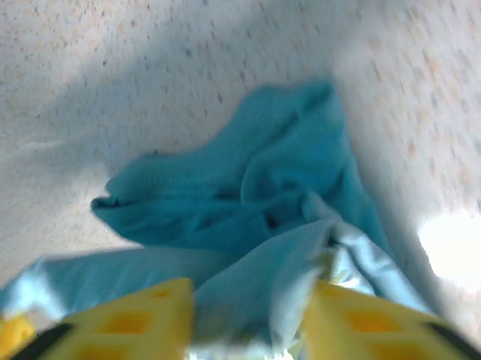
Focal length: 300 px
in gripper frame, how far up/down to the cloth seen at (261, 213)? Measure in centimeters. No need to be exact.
2 cm down.
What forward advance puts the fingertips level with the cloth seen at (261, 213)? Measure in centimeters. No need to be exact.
About 8 cm.
